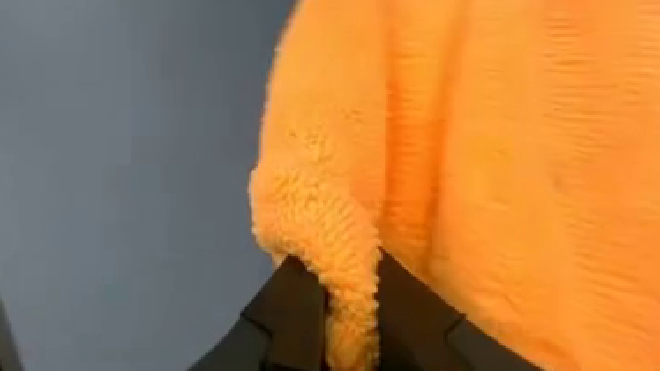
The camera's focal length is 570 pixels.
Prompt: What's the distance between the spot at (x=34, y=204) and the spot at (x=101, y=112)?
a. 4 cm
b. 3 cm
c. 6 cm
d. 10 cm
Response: a

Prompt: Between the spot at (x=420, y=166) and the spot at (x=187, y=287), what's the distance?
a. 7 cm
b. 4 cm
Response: a

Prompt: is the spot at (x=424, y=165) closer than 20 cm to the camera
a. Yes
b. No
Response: a

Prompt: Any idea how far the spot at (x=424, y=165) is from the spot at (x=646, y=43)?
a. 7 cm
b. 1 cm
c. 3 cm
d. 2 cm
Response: a

